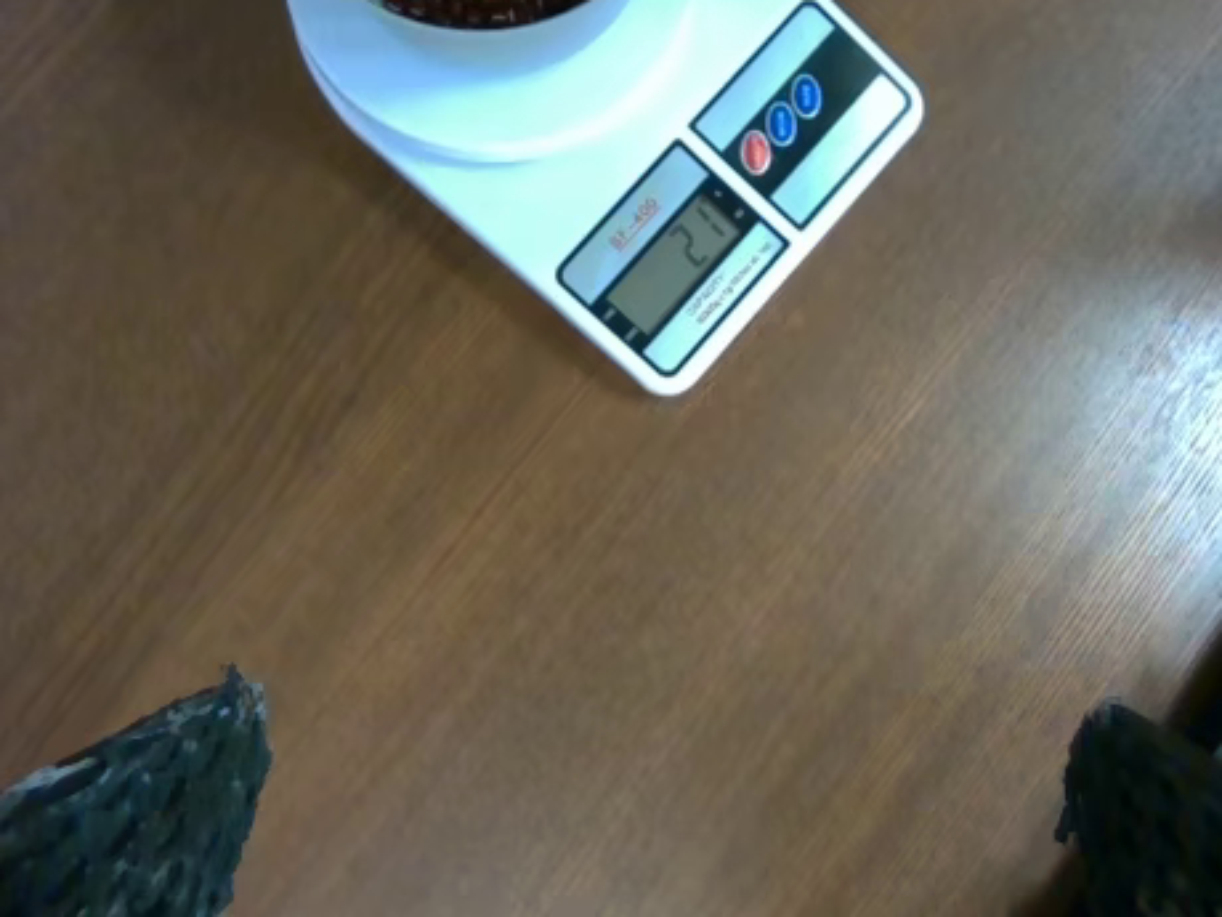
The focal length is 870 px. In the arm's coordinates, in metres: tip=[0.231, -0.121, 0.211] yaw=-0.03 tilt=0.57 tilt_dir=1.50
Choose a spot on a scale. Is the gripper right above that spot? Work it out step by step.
Scale: at (646, 136)
Where the gripper would land: (663, 599)
Gap right in the picture ~ -0.008 m
Gap up in the picture ~ 0.165 m
Picture right, in the arm's axes = (cos(yaw), sin(yaw)) = (cos(-0.03), sin(-0.03)) = (1.000, -0.030)
Picture up, in the arm's axes = (-sin(yaw), cos(yaw)) = (0.030, 1.000)
Move = gap right * picture right + gap up * picture up = -0.008 * (1.000, -0.030) + 0.165 * (0.030, 1.000) = (-0.003, 0.165) m
Target = tip + move = (0.231, -0.121) + (-0.003, 0.165) = (0.228, 0.044) m
Length of the move = sqrt((-0.003)**2 + 0.165**2) = 0.165 m
Lined up (within 0.02 m)? 0.165 >= 0.02, so no
